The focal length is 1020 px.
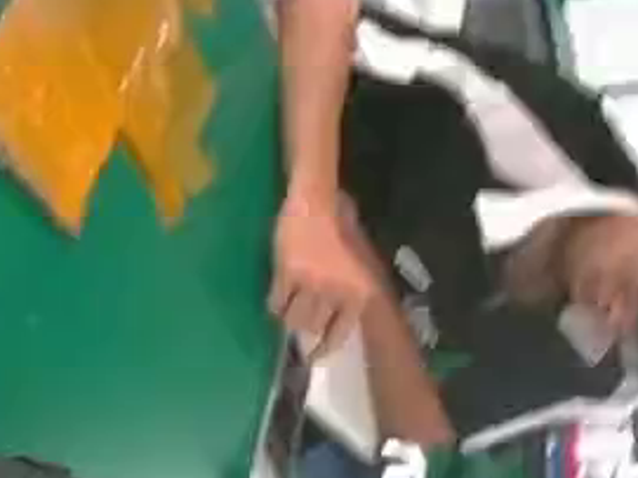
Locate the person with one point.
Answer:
(512, 271)

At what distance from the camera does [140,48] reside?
81.6 cm

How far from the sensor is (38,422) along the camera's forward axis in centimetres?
68.3

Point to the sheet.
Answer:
[90,36]

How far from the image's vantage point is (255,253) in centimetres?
101.0

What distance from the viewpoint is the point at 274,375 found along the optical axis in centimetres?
102.9

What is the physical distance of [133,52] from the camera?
2.646 ft

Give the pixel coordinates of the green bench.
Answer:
[20, 316]
